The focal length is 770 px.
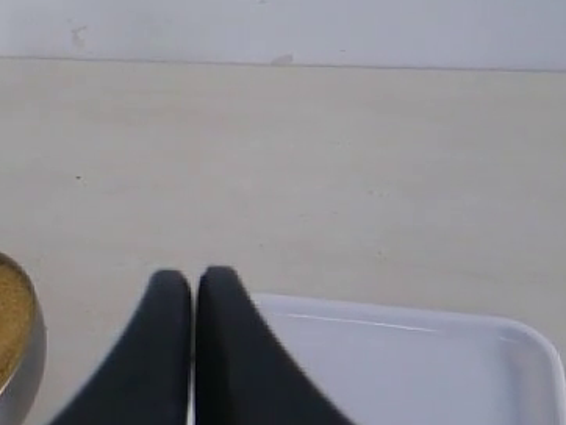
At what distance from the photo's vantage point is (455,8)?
25.20 inches

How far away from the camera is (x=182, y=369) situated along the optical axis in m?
0.091

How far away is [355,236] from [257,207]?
0.077m

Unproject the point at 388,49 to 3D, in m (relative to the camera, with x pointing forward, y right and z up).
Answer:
(0.682, 0.093, 0.144)

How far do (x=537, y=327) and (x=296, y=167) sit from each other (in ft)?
0.684

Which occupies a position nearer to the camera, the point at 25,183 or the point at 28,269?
the point at 28,269

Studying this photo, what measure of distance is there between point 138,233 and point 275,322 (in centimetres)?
13.5

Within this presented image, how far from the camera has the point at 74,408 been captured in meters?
0.079

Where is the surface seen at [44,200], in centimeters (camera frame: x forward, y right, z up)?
(60.1, -18.9, 0.8)

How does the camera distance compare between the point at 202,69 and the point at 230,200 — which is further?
the point at 202,69

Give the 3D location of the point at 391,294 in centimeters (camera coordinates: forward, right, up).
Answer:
(50.0, 6.6, -5.0)

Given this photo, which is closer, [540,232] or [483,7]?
[540,232]

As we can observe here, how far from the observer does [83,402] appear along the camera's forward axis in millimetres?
80

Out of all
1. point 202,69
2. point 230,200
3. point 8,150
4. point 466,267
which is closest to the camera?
point 466,267

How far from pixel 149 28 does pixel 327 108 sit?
19.9 cm

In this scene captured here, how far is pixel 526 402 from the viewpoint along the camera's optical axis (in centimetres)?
43.7

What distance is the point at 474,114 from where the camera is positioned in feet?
2.072

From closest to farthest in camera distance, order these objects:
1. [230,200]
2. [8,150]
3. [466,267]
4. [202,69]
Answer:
[466,267], [230,200], [8,150], [202,69]

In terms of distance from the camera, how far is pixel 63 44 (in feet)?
2.495

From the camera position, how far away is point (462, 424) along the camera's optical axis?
16.98 inches

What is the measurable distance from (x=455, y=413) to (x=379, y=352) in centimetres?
5.3

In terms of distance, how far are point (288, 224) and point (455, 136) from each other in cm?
15.7

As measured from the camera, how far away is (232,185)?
594 mm
